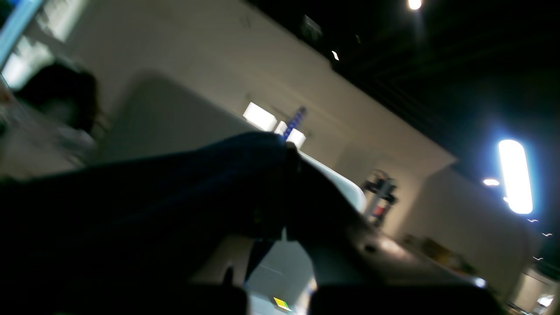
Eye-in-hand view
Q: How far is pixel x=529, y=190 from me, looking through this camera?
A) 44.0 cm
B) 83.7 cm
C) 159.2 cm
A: B)
